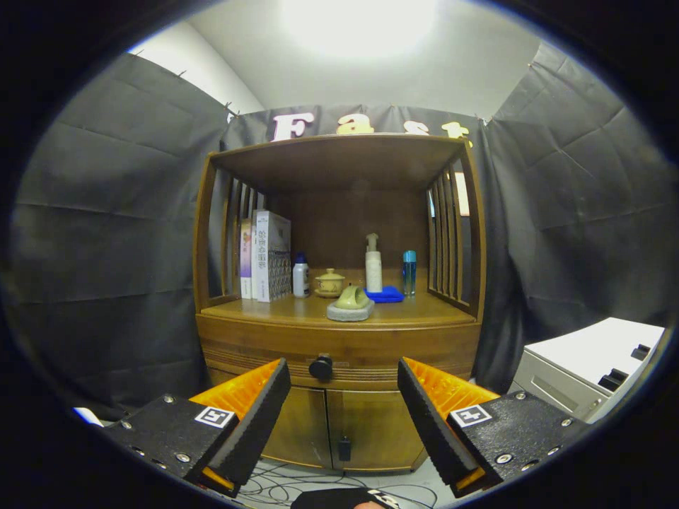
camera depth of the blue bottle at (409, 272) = 0.600 m
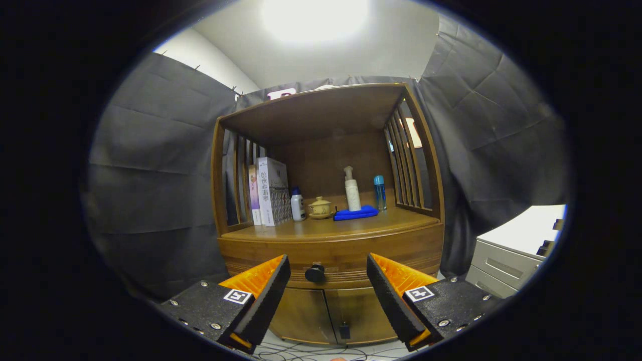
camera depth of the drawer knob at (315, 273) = 0.262 m
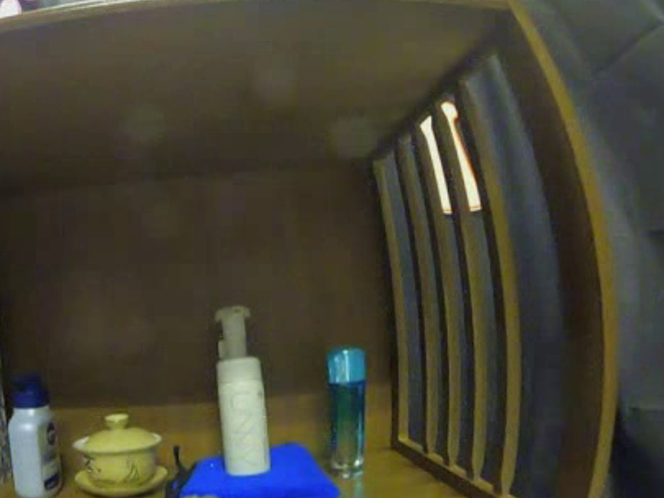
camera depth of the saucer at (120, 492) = 0.392 m
